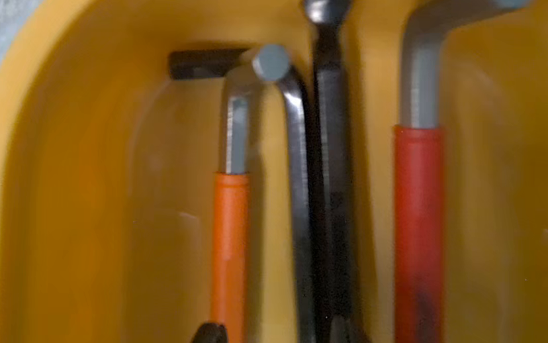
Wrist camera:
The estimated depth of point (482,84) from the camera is 15 centimeters.
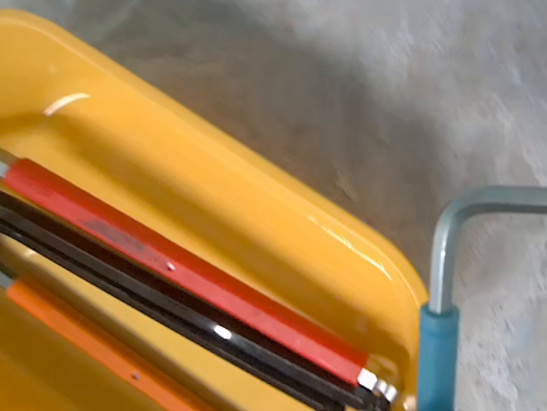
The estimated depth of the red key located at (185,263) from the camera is 24 centimeters.
